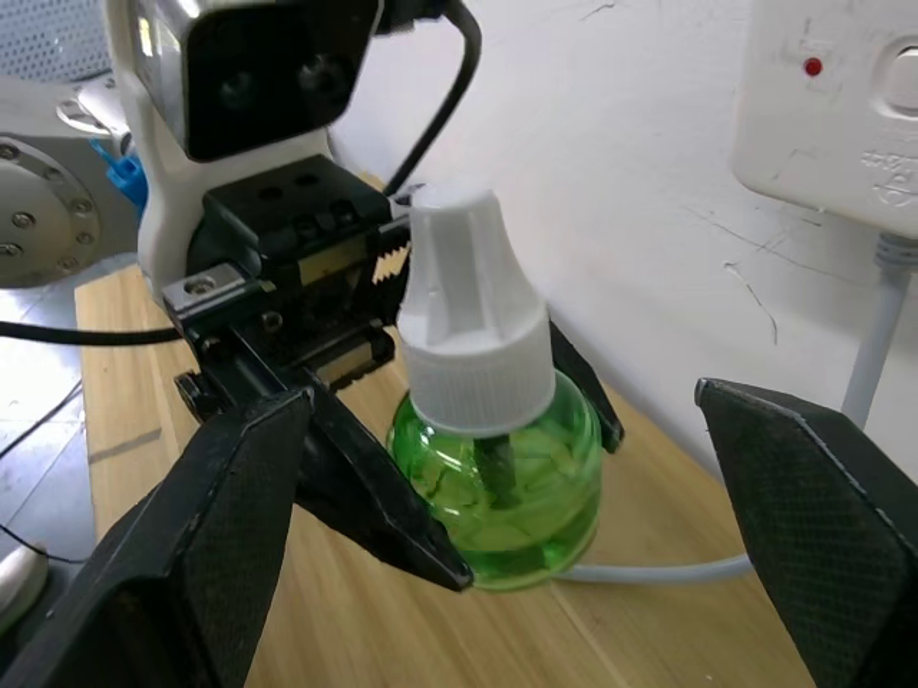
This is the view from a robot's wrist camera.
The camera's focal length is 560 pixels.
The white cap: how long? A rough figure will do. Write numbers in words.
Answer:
two inches
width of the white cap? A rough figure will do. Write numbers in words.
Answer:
one inch
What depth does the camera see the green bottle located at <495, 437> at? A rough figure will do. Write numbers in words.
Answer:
four inches
